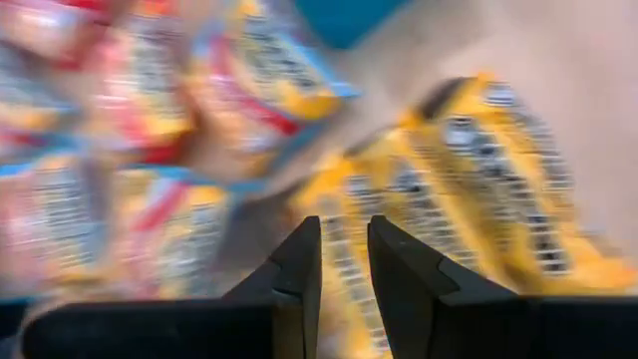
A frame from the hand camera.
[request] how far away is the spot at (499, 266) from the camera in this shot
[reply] 0.165m
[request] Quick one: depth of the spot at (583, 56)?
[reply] 0.245m
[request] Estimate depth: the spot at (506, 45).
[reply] 0.257m
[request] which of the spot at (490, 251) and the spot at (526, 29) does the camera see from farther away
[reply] the spot at (526, 29)
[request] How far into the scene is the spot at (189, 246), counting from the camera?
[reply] 0.265m
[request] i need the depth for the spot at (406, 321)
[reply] 0.075m
